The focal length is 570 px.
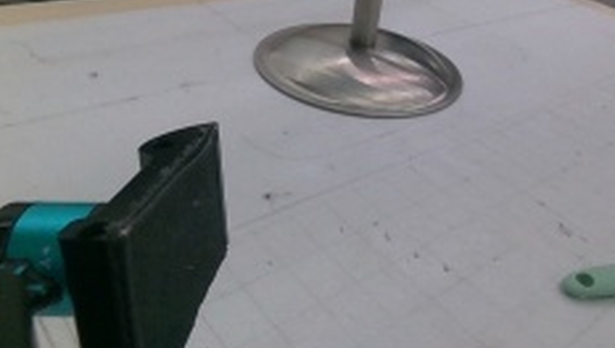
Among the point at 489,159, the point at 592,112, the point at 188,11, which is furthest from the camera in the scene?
the point at 188,11

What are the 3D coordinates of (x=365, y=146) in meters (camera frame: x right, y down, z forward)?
(0.034, -0.016, 0.323)

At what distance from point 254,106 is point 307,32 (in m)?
0.12

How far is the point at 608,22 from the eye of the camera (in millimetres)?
561

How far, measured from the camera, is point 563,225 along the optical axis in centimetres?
28.0

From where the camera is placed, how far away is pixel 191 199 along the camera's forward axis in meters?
0.09

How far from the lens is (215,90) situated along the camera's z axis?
14.21 inches

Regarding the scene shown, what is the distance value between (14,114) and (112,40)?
10.7 centimetres

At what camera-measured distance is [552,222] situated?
0.920ft

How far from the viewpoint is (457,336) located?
0.721ft

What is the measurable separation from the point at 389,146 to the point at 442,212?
0.198 ft

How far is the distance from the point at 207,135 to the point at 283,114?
25.1 cm

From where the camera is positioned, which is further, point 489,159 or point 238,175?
point 489,159

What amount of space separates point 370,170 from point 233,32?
0.19 meters

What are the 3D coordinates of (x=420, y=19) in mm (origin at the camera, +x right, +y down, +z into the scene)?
(103, -140, 502)

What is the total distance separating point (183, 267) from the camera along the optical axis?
8.4cm

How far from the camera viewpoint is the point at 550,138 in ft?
1.15

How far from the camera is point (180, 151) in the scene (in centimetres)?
8.9

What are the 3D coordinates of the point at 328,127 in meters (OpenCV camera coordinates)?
(0.013, -0.027, 0.336)

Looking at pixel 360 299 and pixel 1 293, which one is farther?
pixel 360 299

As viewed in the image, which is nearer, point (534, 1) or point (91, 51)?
point (91, 51)

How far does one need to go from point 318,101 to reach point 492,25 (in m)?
0.25

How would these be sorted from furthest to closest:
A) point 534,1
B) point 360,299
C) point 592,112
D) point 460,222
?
point 534,1 → point 592,112 → point 460,222 → point 360,299
